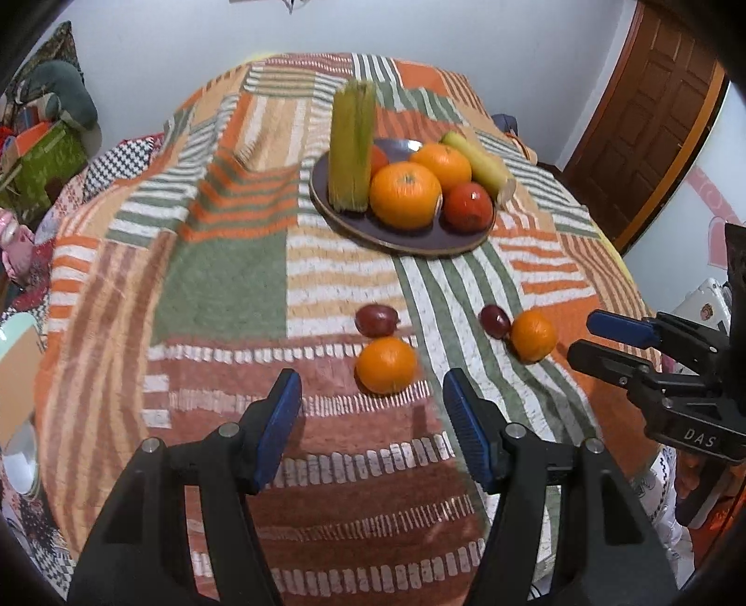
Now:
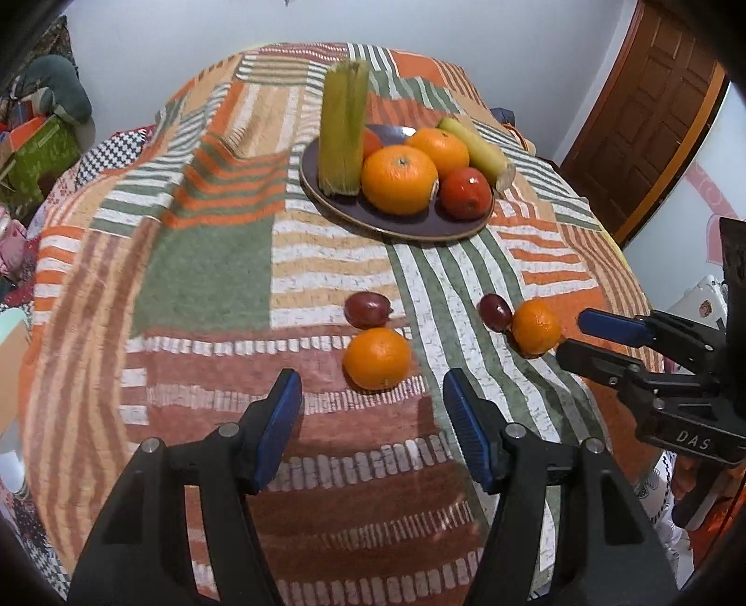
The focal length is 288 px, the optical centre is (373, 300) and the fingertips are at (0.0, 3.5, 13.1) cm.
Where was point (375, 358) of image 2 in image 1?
[384, 365]
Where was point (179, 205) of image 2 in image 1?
[194, 218]
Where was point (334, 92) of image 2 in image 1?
[343, 111]
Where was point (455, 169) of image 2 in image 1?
[458, 184]
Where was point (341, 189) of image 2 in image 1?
[351, 205]
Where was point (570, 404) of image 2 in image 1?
[565, 407]
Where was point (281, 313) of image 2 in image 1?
[296, 323]
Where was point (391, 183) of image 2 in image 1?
[398, 200]
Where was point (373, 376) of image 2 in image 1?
[383, 382]
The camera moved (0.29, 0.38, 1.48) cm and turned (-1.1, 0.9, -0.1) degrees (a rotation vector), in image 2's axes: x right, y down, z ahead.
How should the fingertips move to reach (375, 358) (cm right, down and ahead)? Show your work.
Match in image 1: (384, 365)
Lens distortion: small
Without the rotation = (384, 365) rotated by (1.1, -0.9, 0.1) degrees = (379, 359)
Shift in x = 379 - 375 = 4 px, too small to triangulate
Depth by eye ≈ 13.5 cm
Right of the camera = (x - centre x) · depth / focal length = (375 - 373) · 13.5 / 288 = 0.1 cm
Down from the camera = (y - centre y) · depth / focal length = (358 - 300) · 13.5 / 288 = 2.7 cm
From the fingertips = (right, down, depth) - fingertips = (0.1, 2.7, 13.5) - (0.0, 3.5, 13.1) = (0.1, -0.8, 0.4) cm
Between the fingers? maybe
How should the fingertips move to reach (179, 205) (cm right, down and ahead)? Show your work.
Match in image 1: (194, 218)
Lens distortion: too large to triangulate
Depth by eye ≈ 19.8 cm
Right of the camera ≈ -17.0 cm
Down from the camera ≈ -8.3 cm
From the fingertips = (right, down, depth) - fingertips = (-17.0, -8.3, 19.8) - (0.0, 3.5, 13.1) = (-17.0, -11.8, 6.7) cm
Between the fingers? no
